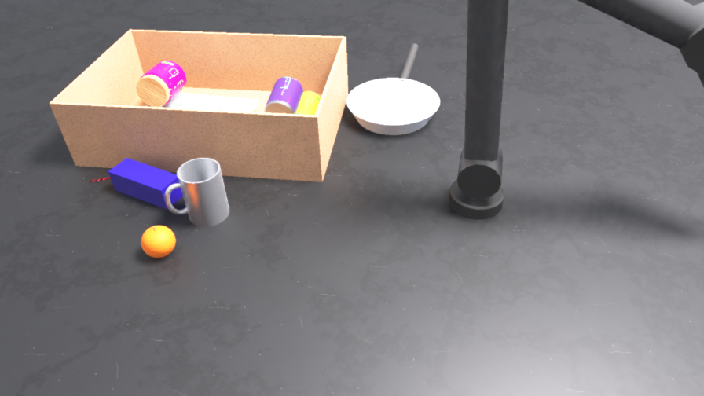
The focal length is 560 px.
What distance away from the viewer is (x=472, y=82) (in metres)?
0.989

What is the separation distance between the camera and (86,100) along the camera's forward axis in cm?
134.6

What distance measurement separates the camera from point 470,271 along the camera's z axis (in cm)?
104.0

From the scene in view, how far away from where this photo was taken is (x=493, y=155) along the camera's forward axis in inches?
42.48

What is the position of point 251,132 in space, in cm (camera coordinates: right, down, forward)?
(-21.7, -14.1, 120.0)

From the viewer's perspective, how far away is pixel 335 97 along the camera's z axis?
1350 mm

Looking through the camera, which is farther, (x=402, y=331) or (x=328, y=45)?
(x=328, y=45)

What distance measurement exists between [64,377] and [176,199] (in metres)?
0.441

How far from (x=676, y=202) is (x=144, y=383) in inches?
42.87

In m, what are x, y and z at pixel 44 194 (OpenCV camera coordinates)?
(-0.690, -0.008, 1.253)

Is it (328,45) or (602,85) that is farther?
(602,85)

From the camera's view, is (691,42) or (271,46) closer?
(691,42)

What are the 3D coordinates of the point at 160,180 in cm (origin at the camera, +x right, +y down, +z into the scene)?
(-41.0, -3.8, 119.5)

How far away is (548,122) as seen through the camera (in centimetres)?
142.8

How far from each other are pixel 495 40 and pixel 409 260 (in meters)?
0.425

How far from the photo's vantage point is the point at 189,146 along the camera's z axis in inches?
49.16

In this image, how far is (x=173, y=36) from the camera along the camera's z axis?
1.518 m

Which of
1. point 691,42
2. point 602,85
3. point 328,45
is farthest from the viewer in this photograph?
point 602,85

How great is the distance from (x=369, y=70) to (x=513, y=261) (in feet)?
2.741

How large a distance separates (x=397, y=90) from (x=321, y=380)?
2.957 feet

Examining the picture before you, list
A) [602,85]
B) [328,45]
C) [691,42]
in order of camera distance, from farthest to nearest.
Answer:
[602,85]
[328,45]
[691,42]

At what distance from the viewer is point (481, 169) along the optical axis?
1.076 m

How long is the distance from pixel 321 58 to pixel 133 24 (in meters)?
0.893
